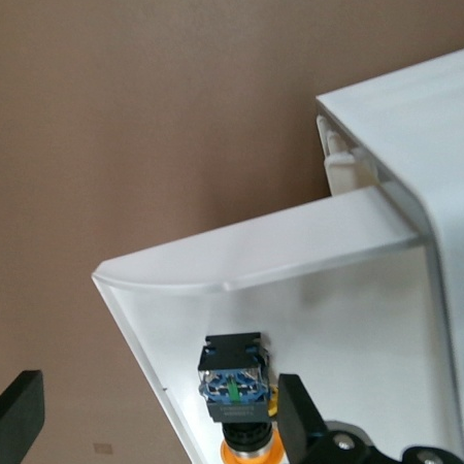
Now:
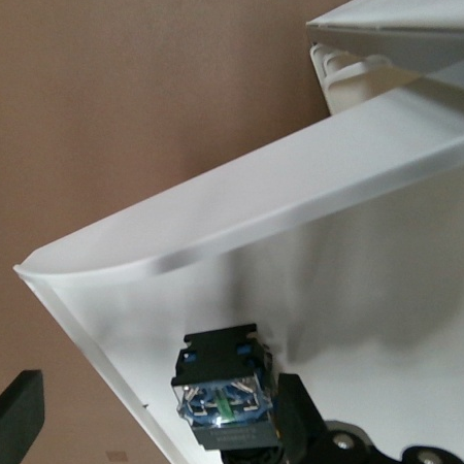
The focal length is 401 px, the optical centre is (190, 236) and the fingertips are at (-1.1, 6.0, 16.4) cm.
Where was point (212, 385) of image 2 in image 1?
[226, 372]
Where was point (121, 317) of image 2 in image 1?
[157, 319]
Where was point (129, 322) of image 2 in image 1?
[163, 323]
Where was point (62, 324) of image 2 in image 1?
[117, 320]
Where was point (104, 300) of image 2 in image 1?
[149, 305]
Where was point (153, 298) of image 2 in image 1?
[185, 307]
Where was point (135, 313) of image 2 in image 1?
[171, 317]
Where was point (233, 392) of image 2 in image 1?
[241, 378]
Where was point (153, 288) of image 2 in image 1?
[187, 300]
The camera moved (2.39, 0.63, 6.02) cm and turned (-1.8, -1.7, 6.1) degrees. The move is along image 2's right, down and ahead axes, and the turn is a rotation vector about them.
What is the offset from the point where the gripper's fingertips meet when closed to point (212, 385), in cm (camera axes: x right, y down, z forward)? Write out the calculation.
In image 1: (226, 372)
Lens distortion: small
Corrected for the turn = (226, 372) rotated by (1.8, 1.7, -6.1) degrees = (251, 353)
Shift in x = 251 - 212 = 39 px
Pixels from centre = 251 - 190 = 61 px
Depth = (focal length × move right - pixels from centre × move ahead) / shift = (401 × 2.39 - 61 × 6.02) / 39 = (958.39 - 367.22) / 39 = 591.17 / 39 = 15.2 cm
Right of the camera = (x - centre x) × depth / focal length = (212 - 190) × 15.2 / 401 = 0.8 cm
Down from the camera = (y - centre y) × depth / focal length = (385 - 236) × 15.2 / 401 = 5.6 cm
From the fingertips = (right, down, depth) - fingertips = (0.8, 5.6, 15.2) - (-1.1, 6.0, 16.4) = (1.9, -0.4, -1.2) cm
Would the fingertips close on that exact spot? yes
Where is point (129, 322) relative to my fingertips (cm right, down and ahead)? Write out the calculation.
In image 1: (163, 323)
Lens distortion: small
Corrected for the turn = (163, 323) rotated by (1.8, 1.7, -6.1) degrees = (184, 312)
Shift in x = 184 - 129 = 55 px
Pixels from centre = 184 - 190 = -6 px
Depth = (focal length × move right - pixels from centre × move ahead) / shift = (401 × 2.39 - (-6) × 6.02) / 55 = (958.39 - (-36.12)) / 55 = 994.51 / 55 = 18.1 cm
Right of the camera = (x - centre x) × depth / focal length = (129 - 190) × 18.1 / 401 = -2.8 cm
Down from the camera = (y - centre y) × depth / focal length = (322 - 236) × 18.1 / 401 = 3.9 cm
From the fingertips = (right, down, depth) - fingertips = (-2.8, 3.9, 18.1) - (-1.1, 6.0, 16.4) = (-1.7, -2.1, 1.7) cm
Would the fingertips close on that exact spot? no
